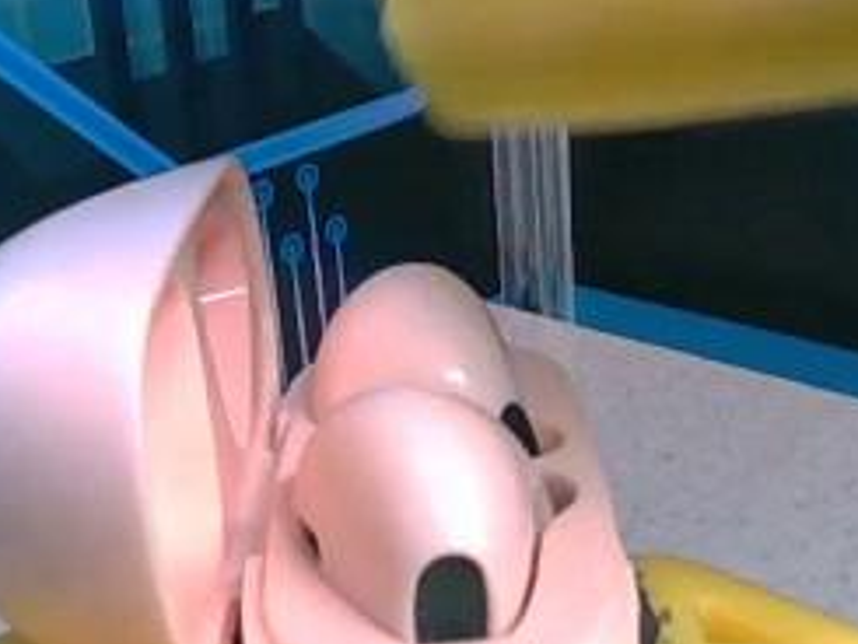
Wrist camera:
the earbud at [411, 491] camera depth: 6.7 cm
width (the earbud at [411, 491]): 1.2 cm
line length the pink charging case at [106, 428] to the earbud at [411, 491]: 1.5 cm
